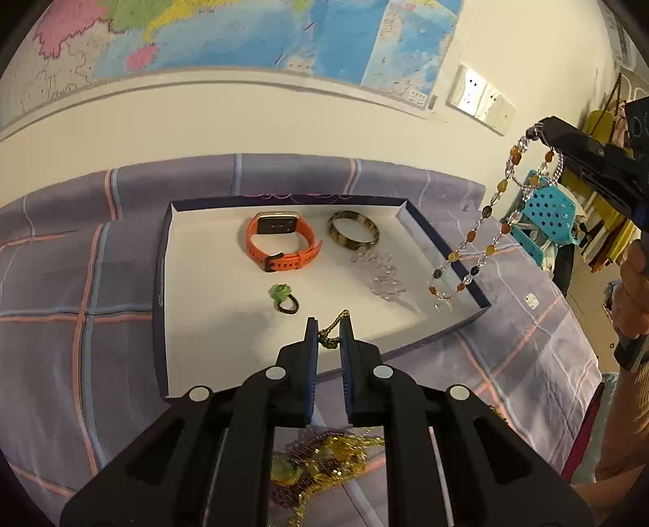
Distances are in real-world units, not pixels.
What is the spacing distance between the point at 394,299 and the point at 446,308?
0.065m

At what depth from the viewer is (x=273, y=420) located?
64mm

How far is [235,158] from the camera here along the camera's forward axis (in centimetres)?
27.3

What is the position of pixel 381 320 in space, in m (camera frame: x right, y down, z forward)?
(0.048, 0.052, 0.213)

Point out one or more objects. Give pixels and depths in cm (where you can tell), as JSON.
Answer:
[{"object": "beaded necklace", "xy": [487, 227]}, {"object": "gold chain", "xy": [334, 328]}, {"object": "tray", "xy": [442, 243], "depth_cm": 28.2}, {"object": "plaid bedsheet", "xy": [81, 283]}]

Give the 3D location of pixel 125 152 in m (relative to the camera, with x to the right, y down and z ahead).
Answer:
(-0.241, -0.131, 0.204)

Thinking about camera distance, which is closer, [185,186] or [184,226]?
[184,226]

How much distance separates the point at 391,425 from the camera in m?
0.056

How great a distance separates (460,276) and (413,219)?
0.104 m

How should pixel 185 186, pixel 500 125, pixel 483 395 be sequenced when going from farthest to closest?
pixel 500 125, pixel 185 186, pixel 483 395

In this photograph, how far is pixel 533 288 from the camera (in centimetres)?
32.8

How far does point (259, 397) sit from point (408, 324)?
0.593ft

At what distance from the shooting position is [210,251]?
21.3 cm

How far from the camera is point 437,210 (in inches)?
15.38

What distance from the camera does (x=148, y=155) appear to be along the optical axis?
0.225 metres

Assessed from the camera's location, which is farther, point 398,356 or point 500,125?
point 500,125

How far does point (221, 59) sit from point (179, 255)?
0.215 m

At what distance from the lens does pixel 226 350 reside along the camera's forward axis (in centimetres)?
15.8
